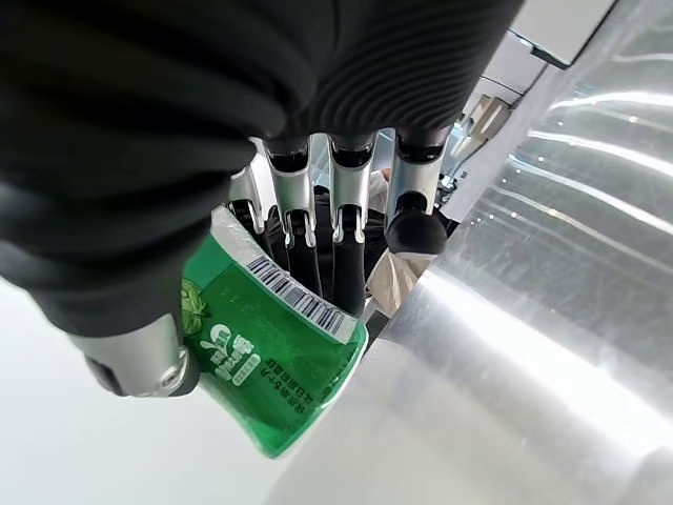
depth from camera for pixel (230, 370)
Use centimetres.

Roughly 10.1 cm.

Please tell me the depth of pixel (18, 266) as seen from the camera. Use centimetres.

Around 5.7 cm.

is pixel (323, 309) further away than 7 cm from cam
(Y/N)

Y

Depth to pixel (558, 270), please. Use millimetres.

I'd say 225 mm.

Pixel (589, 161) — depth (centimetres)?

Its depth is about 27.7 cm.

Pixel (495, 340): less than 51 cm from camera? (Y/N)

Y

